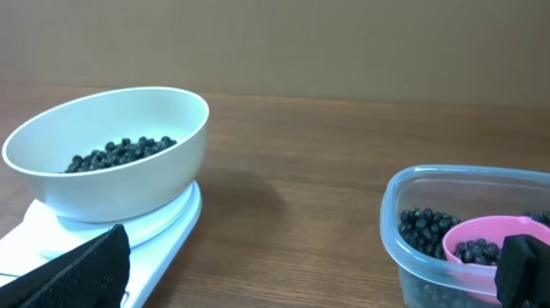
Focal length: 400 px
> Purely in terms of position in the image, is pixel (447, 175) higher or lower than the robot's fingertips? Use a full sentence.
Pixel (447, 175) is higher in the image.
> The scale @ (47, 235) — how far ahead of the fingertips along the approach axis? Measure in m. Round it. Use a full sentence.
The fingertips would draw even with the scale @ (47, 235) after a forward move of 0.17 m.
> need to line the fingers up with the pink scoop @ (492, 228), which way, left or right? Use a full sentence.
To reach the pink scoop @ (492, 228), the hand has to go right.
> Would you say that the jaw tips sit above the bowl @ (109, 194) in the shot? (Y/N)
N.
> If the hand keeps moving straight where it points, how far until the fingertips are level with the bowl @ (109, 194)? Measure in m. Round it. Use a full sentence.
Along where the gripper points, the separation between its tips and the bowl @ (109, 194) is 0.17 m.
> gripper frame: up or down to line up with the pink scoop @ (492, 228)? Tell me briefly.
It's down.
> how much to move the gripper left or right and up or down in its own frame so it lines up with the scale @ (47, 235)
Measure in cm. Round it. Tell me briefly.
Go 23 cm left and 16 cm down.
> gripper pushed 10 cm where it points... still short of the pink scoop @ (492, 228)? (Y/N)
Y
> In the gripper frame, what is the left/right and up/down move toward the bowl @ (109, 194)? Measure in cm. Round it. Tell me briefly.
The gripper should go 16 cm left and 11 cm down.
